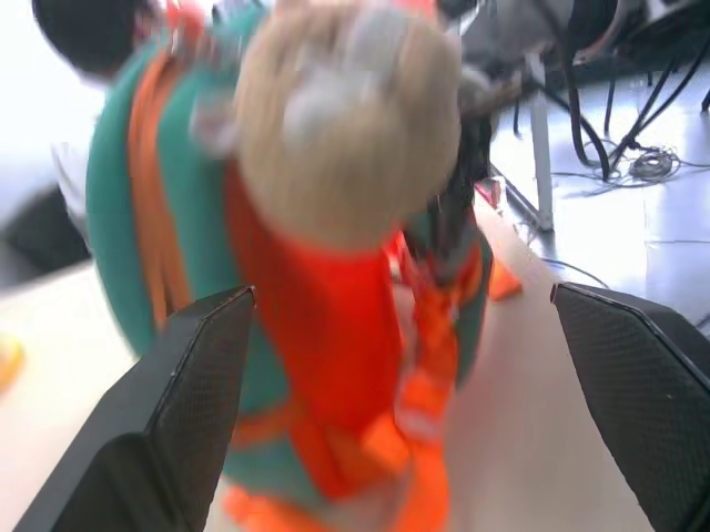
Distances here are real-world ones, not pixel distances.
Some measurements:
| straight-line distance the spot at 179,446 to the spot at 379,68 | 3.7 inches |
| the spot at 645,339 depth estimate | 2.7 inches |
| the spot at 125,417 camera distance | 2.2 inches |
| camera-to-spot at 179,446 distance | 2.4 inches |
